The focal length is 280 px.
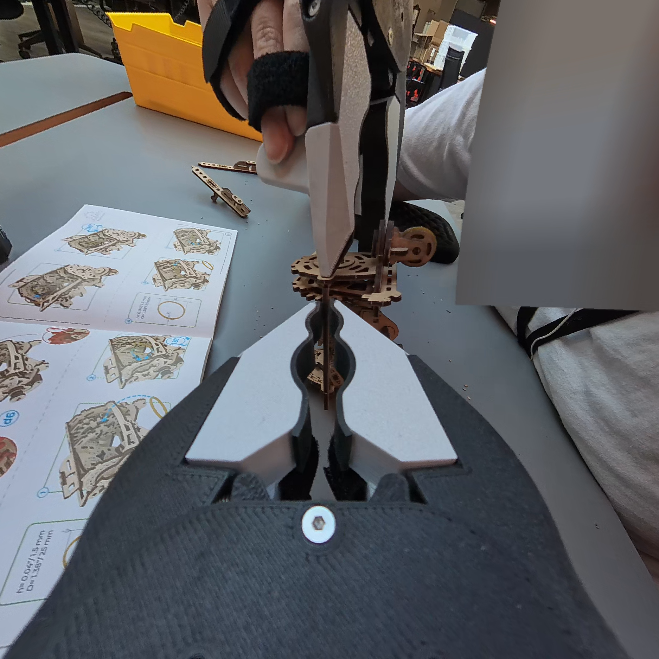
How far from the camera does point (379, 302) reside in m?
0.143

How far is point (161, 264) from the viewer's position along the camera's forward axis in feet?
0.787

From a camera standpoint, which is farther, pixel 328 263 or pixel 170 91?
pixel 170 91

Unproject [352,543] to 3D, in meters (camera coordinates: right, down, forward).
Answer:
(0.004, 0.036, 0.048)

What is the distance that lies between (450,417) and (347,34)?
0.145 meters

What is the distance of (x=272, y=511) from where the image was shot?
0.171 feet

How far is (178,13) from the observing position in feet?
10.722

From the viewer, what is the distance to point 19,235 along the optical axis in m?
0.227

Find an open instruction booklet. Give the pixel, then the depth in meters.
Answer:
(100,282), 0.208 meters

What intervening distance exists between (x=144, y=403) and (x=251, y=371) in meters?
0.108

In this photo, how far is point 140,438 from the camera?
148 millimetres

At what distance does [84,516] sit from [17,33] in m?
4.543

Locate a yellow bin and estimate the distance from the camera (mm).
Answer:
(165, 74), 427 mm

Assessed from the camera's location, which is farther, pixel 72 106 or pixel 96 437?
pixel 72 106

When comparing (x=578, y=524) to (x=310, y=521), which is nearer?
(x=310, y=521)

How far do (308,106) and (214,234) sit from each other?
0.682 feet

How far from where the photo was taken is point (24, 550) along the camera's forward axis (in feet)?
0.380

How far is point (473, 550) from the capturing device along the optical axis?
4.7cm

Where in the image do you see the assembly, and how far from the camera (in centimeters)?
[355, 282], 15.6 centimeters

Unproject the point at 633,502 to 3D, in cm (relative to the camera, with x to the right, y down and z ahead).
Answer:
(20.6, 11.7, 19.5)
